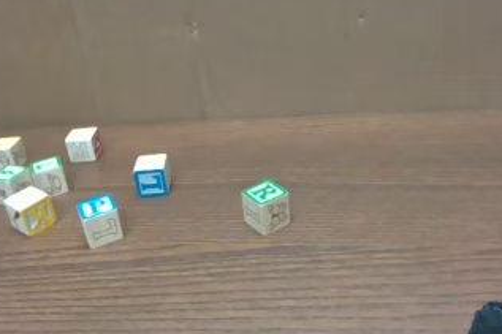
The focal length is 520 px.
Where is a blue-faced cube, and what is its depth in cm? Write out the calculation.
Location: (97, 209)
Edge pixels: (93, 197), (108, 242)
Size in pixels = √((108 − 93)² + (242 − 197)²) = 47 px
Real size ≈ 4.1 cm
Depth = focal length × real size ÷ size in pixels = 520 × 4.1 ÷ 47 = 45.4 cm
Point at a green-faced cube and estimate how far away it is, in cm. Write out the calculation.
Location: (266, 197)
Edge pixels: (263, 181), (268, 233)
Size in pixels = √((268 − 263)² + (233 − 181)²) = 52 px
Real size ≈ 4.4 cm
Depth = focal length × real size ÷ size in pixels = 520 × 4.4 ÷ 52 = 44.0 cm
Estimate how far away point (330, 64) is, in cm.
59.6
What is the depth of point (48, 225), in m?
0.47
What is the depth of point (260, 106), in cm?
63.6
